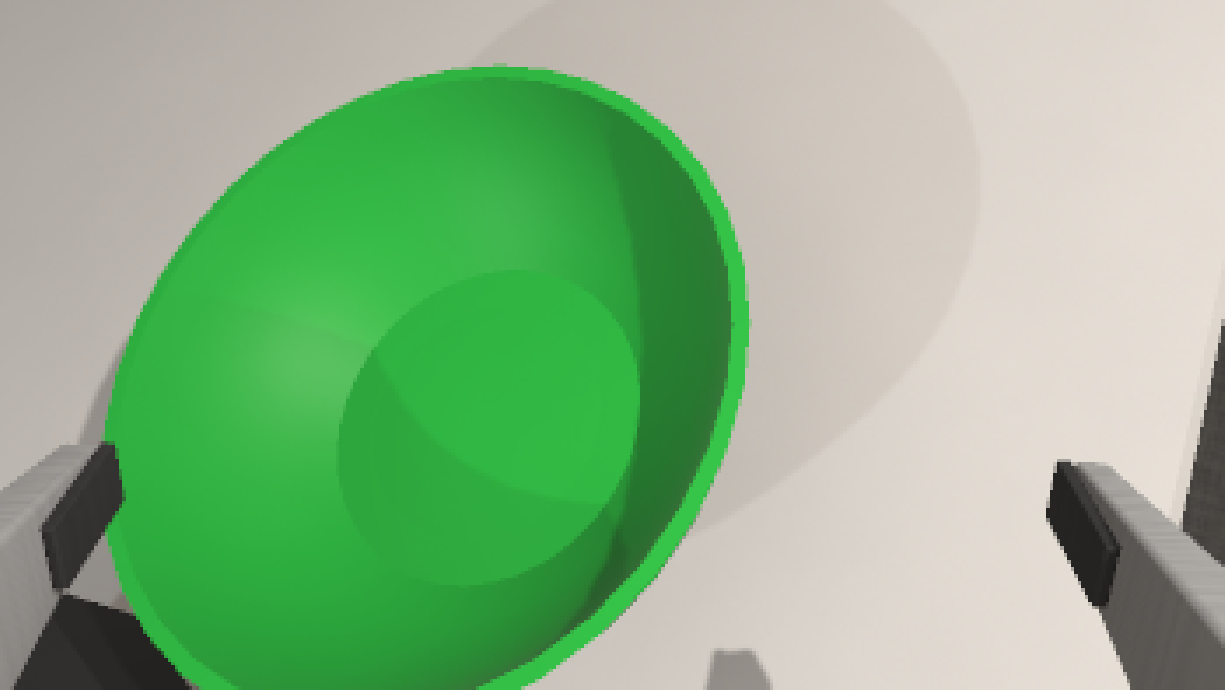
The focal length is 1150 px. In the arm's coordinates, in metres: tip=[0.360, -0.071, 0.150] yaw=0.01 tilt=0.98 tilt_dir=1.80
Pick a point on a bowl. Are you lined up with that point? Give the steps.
Bowl: at (425, 401)
Where the gripper would land if lowered straight down: (761, 637)
Offset right in the picture: about -0.069 m
Offset up in the picture: about 0.050 m
Picture right, in the arm's axes = (cos(yaw), sin(yaw)) = (cos(0.01), sin(0.01)) = (1.000, 0.010)
Picture up, in the arm's axes = (-sin(yaw), cos(yaw)) = (-0.010, 1.000)
Move = offset right * picture right + offset up * picture up = -0.069 * (1.000, 0.010) + 0.050 * (-0.010, 1.000) = (-0.070, 0.049) m
Target = tip + move = (0.360, -0.071) + (-0.070, 0.049) = (0.290, -0.022) m
Length of the move = sqrt((-0.070)^2 + 0.049^2) = 0.085 m
Lined up (within 0.02 m)? 0.085 >= 0.02, so no
